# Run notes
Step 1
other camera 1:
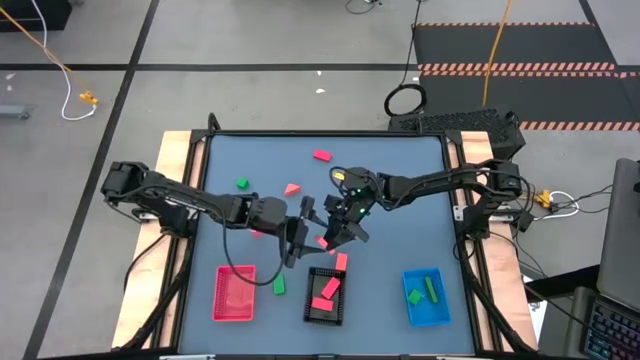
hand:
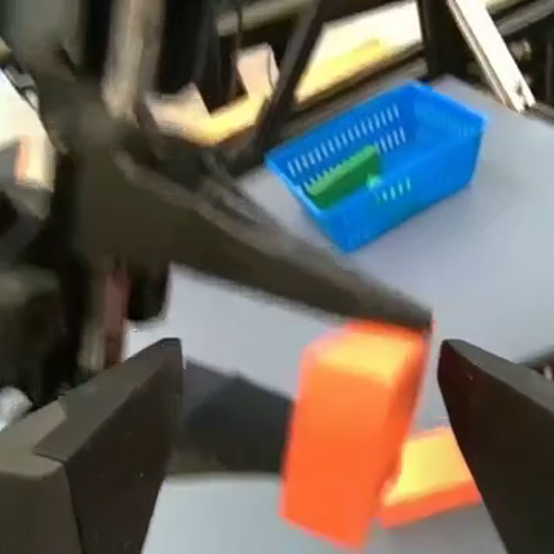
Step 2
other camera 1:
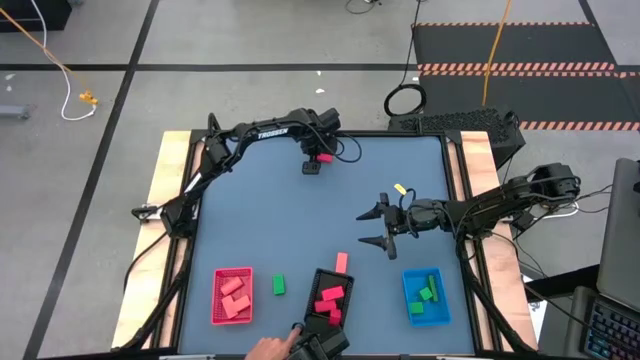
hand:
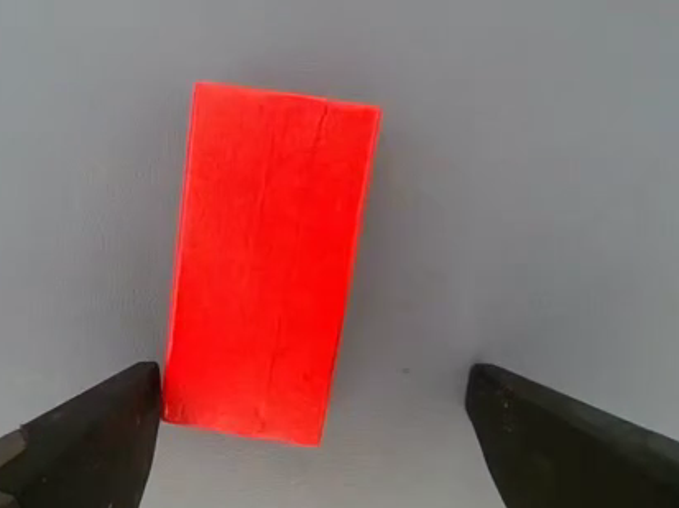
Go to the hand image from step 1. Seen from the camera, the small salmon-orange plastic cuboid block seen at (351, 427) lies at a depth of 9.0 centimeters.
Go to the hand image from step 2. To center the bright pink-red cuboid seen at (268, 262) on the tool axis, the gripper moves 1.0 centimeters to the left and 3.2 centimeters up.
